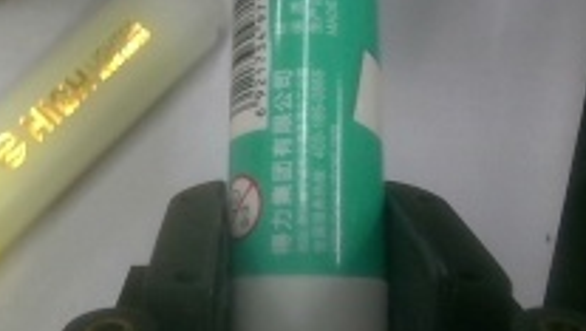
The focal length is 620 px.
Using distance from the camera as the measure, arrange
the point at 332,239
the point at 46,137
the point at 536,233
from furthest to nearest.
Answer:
the point at 536,233 → the point at 46,137 → the point at 332,239

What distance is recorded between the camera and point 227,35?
171mm

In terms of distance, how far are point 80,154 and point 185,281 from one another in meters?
0.09

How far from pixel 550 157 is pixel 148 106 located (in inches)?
4.49

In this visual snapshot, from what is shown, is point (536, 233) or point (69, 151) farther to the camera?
point (536, 233)

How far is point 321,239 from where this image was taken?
76 mm

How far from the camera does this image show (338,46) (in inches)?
3.21

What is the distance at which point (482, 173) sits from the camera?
0.576ft

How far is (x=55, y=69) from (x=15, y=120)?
15mm

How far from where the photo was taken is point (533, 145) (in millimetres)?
182

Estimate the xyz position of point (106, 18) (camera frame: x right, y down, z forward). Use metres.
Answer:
(-0.046, -0.036, 0.150)

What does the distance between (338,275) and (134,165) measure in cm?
9.2

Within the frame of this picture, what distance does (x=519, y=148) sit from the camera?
7.12 inches

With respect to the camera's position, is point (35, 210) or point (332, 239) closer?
point (332, 239)

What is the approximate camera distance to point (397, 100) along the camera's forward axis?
0.18 m

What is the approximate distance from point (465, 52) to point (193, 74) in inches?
3.15

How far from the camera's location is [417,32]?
7.25 inches

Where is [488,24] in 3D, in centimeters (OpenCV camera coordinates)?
(5.8, -4.2, 19.1)

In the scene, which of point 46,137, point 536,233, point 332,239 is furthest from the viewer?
point 536,233

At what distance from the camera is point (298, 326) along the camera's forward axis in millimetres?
75

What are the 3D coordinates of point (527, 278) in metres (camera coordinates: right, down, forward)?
(0.063, 0.031, 0.169)

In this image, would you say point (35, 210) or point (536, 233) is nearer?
point (35, 210)

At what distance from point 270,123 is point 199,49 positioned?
0.289ft
